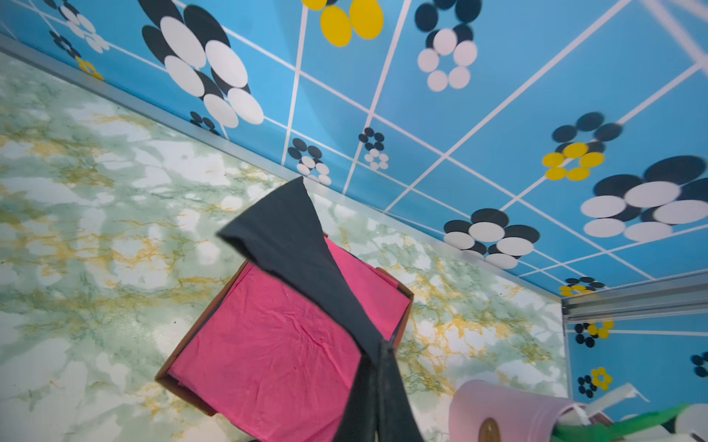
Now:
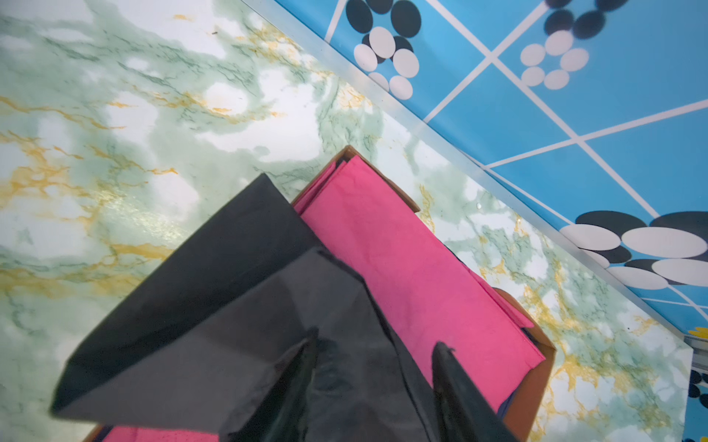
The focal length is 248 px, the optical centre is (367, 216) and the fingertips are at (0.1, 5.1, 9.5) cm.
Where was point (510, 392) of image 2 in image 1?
[395, 326]
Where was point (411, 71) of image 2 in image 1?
[326, 171]
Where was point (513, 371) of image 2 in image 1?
[395, 312]
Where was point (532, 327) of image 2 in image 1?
[401, 285]
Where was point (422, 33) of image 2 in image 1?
[323, 155]
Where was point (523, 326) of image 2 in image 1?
[395, 287]
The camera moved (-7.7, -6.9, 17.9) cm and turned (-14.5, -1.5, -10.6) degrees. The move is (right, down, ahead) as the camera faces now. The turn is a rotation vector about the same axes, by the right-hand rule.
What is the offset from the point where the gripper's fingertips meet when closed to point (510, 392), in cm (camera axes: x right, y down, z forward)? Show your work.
In image 1: (395, 326)
Lens distortion: small
Without the rotation = (395, 326) rotated by (14.5, 1.5, 10.6) degrees = (386, 261)
Shift in y = 261 - 392 = -131 px
Pixels from centre = 261 - 216 = 45 px
Depth = (focal length * move down - pixels from centre * move ahead) / shift = (248 * (-6.9) - 45 * 17.9) / (-131) = (-1711.2 - 805.5) / (-131) = -2516.7 / (-131) = 19.2 cm
Right of the camera: about 11.0 cm
Down from the camera: about 12.8 cm
Offset = (right, down, depth) - fingertips = (11.0, 12.8, 19.2) - (0.1, 5.1, 9.5) = (10.9, 7.7, 9.7) cm
Is that point where the fingertips would close? no
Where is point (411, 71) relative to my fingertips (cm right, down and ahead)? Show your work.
In image 1: (326, 171)
Lens distortion: small
Without the rotation = (326, 171) rotated by (14.5, 1.5, 10.6) degrees = (345, 95)
Shift in x = 345 - 411 = -66 px
Pixels from centre = 345 - 367 = -22 px
Depth = (focal length * move right - pixels from centre * move ahead) / shift = (248 * (-7.7) - (-22) * 17.9) / (-66) = (-1909.6 - (-393.8)) / (-66) = -1515.8 / (-66) = 23.0 cm
Right of the camera: about 4.0 cm
Down from the camera: about -12.6 cm
Offset = (right, down, depth) - fingertips = (4.0, -12.6, 23.0) - (0.1, 5.1, 9.5) = (3.9, -17.7, 13.5) cm
Is that point where the fingertips would close? no
